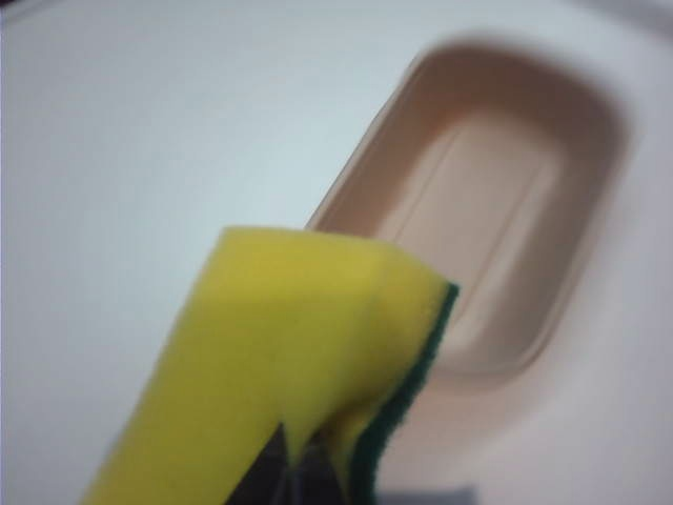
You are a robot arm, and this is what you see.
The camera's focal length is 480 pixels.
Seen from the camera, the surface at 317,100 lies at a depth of 297 mm.
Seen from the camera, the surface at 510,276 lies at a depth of 252 mm.
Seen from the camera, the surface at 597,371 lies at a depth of 237 mm.
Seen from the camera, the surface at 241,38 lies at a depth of 314 mm.
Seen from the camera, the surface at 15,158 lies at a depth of 292 mm.
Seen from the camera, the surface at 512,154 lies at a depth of 274 mm.
